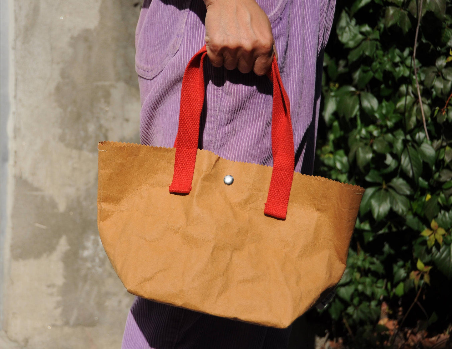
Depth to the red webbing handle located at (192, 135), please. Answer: about 56.0 cm
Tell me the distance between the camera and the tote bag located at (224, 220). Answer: about 55.9 cm
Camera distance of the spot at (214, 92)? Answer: about 56.4 cm
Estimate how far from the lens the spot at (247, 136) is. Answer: about 57.6 cm
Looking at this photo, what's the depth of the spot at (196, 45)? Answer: about 56.2 cm
